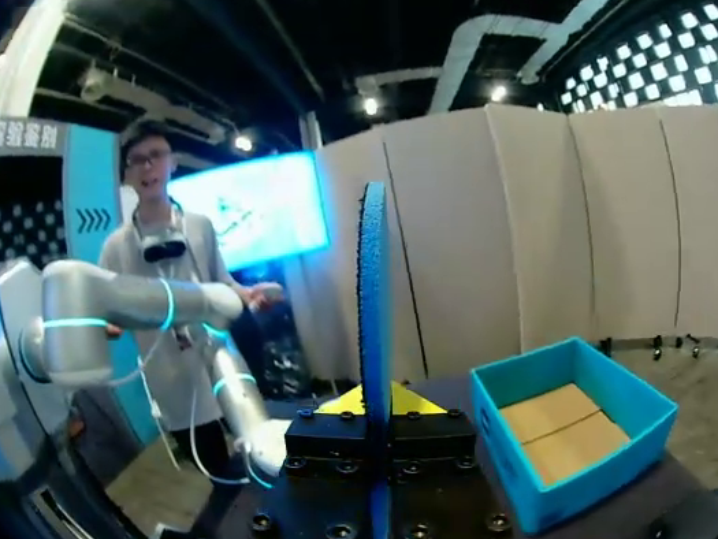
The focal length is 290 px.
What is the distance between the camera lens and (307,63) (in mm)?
4145

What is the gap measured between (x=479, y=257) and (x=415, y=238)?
417mm

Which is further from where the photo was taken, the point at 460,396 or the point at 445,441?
the point at 460,396

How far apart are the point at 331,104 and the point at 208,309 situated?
5629 millimetres

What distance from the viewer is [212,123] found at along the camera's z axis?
4383mm

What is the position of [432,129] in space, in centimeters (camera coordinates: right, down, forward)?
(44.0, -87.0, 159.0)

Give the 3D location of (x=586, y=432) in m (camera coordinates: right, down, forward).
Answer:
(0.468, 0.343, 0.389)

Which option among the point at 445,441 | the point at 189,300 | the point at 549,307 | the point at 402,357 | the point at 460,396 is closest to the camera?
the point at 445,441

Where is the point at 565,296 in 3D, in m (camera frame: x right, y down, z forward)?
(1.418, 0.177, 1.616)

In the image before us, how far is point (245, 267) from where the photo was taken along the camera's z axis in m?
1.72

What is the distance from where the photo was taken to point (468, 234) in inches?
64.48

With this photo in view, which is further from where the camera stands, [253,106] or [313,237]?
[253,106]

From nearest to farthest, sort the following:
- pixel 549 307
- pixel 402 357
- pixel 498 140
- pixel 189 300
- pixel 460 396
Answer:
pixel 189 300 → pixel 460 396 → pixel 498 140 → pixel 549 307 → pixel 402 357

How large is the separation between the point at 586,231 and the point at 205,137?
582.9cm

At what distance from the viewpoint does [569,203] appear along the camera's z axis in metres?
1.54

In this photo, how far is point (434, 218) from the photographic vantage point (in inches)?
66.98

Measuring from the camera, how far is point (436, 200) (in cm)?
167.2

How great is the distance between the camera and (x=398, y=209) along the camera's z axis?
5.831ft

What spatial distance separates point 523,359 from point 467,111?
59.86 inches

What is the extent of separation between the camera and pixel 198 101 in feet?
12.98

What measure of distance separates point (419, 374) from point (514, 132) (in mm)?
1774

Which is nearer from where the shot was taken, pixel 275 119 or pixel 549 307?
pixel 549 307

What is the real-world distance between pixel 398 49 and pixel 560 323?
5091 millimetres
